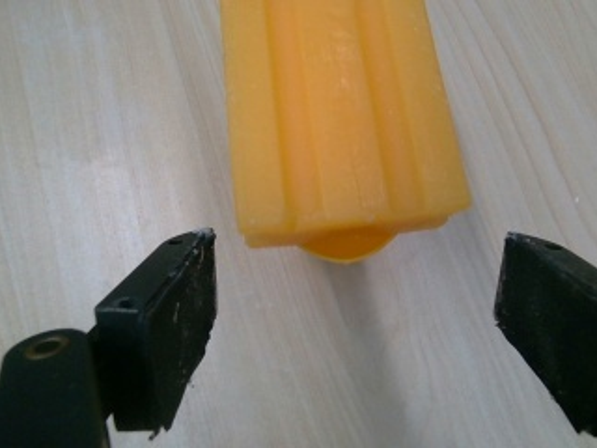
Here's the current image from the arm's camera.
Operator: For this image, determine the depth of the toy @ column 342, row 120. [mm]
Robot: ~127mm
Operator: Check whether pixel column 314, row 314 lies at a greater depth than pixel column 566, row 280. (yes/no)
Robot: yes
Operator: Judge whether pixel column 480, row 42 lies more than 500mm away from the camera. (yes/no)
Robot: no
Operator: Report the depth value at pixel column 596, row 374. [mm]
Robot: ~65mm
